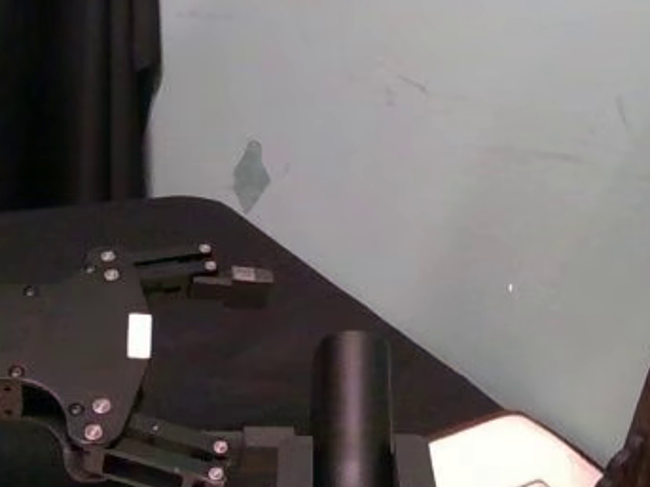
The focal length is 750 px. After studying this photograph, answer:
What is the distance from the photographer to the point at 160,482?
26.7 cm

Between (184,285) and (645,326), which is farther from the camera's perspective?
(645,326)

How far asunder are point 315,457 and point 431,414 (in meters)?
0.32

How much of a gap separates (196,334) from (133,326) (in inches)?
9.47

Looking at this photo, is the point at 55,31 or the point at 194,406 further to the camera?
the point at 55,31

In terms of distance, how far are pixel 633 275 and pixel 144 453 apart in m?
0.29

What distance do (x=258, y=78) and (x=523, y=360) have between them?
0.38 m

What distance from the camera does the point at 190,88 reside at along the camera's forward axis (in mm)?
838

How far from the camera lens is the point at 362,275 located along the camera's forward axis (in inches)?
24.52

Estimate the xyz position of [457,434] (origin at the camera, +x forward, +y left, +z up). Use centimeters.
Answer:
(44.9, -7.9, -11.5)

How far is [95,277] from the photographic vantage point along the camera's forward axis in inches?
11.45

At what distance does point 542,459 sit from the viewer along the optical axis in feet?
1.43

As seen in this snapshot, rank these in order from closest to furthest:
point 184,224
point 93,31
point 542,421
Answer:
1. point 542,421
2. point 184,224
3. point 93,31

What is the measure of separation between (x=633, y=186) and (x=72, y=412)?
31.8cm

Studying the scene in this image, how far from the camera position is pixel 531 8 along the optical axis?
0.46 meters

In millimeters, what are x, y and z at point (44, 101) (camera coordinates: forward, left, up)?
(891, 338, 172)

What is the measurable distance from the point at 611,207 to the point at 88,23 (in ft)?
2.00

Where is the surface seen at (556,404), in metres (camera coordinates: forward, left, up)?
(0.471, -0.146, -0.102)

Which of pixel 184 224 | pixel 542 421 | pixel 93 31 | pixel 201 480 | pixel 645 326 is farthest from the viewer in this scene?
pixel 93 31

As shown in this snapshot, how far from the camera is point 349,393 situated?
0.543 feet

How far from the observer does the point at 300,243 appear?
2.267ft

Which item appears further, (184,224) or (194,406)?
(184,224)

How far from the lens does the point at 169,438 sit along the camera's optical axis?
268mm
